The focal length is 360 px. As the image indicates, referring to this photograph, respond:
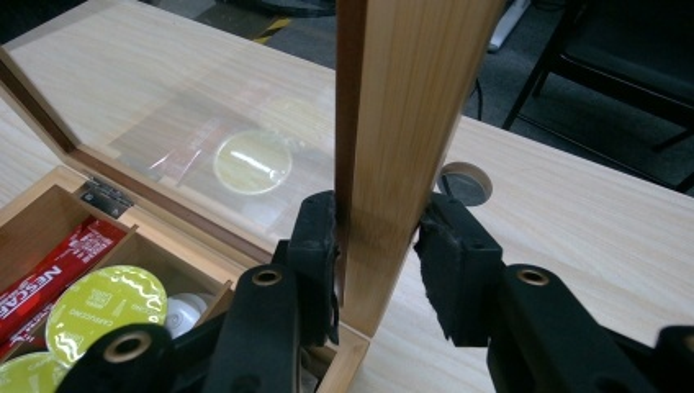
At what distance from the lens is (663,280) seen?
0.895 ft

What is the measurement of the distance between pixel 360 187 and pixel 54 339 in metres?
0.18

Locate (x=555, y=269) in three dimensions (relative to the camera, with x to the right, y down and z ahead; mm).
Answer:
(164, 57, 276)

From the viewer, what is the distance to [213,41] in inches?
17.15

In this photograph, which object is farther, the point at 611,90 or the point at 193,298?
the point at 611,90

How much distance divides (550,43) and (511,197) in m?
0.75

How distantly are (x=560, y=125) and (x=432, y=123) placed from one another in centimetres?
142.0

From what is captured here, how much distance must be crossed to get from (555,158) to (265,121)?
0.29m

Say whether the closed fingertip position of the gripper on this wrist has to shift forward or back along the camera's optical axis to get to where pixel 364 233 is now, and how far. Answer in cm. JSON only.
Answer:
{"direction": "back", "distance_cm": 1.8}

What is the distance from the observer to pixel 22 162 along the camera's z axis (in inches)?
12.80

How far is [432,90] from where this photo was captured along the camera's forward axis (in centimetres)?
6.0

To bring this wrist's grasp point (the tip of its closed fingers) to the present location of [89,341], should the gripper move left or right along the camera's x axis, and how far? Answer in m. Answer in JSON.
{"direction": "left", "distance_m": 0.134}

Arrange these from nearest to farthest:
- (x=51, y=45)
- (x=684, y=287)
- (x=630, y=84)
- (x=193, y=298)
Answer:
1. (x=193, y=298)
2. (x=684, y=287)
3. (x=51, y=45)
4. (x=630, y=84)

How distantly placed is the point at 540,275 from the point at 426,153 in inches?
1.26

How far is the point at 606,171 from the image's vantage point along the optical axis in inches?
13.11

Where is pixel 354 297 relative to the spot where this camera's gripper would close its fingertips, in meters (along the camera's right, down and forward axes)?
(-0.006, 0.034, 0.031)

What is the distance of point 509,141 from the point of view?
0.35 m

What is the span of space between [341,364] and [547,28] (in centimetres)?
188.3

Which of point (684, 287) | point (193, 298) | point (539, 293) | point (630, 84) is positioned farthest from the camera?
point (630, 84)

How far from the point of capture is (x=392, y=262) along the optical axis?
0.332 ft

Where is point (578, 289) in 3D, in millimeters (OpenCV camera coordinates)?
(176, 71, 268)

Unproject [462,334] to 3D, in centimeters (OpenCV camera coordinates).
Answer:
(2.6, 3.1, 7.8)

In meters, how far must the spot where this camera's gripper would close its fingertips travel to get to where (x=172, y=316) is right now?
0.16

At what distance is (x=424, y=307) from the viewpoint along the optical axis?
10.17 inches

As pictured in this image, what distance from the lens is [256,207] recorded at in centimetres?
30.4

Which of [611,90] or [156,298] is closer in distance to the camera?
[156,298]

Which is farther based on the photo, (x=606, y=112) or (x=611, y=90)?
(x=606, y=112)
